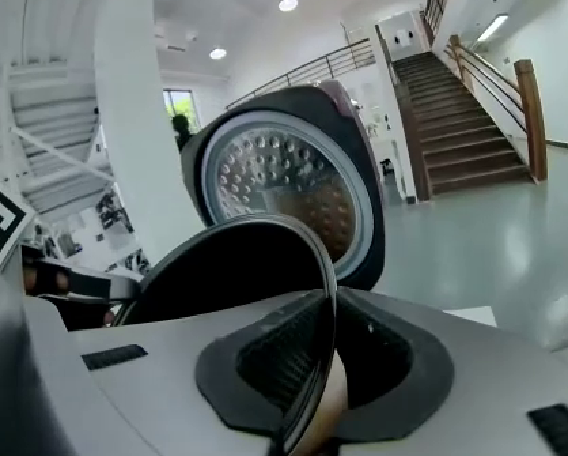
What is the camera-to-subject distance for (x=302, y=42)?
430.3 centimetres

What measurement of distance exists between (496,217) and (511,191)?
0.514 meters

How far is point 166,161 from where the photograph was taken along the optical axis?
2.690 ft

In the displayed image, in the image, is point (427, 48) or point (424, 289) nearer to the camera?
point (424, 289)

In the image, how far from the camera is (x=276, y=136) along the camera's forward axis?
0.190 meters

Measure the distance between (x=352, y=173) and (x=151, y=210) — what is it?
0.860 m

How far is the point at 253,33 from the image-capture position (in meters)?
4.477

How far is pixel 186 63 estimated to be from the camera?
493.5 centimetres

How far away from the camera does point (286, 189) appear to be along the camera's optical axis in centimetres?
22.7

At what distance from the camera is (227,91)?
595.1 centimetres

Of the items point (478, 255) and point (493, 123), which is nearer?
point (478, 255)

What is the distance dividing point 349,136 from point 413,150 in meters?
2.072

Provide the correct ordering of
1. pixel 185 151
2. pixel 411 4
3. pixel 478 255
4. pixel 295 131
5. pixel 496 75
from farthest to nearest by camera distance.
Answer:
pixel 411 4 → pixel 496 75 → pixel 478 255 → pixel 185 151 → pixel 295 131

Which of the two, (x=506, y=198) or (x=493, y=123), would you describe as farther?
(x=493, y=123)

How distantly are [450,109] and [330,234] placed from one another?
3.578 meters

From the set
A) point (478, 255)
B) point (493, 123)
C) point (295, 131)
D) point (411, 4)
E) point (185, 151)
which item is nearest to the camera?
point (295, 131)

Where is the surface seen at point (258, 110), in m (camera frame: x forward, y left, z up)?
(0.178, 0.028, 0.110)

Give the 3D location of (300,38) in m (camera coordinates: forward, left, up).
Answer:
(4.238, -0.204, 5.206)

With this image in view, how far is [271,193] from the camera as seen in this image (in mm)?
241

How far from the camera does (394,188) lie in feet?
8.256

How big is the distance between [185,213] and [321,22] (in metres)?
6.239

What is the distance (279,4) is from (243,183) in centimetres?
656.7

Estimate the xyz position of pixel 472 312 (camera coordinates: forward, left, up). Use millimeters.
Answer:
(309, -374, -199)
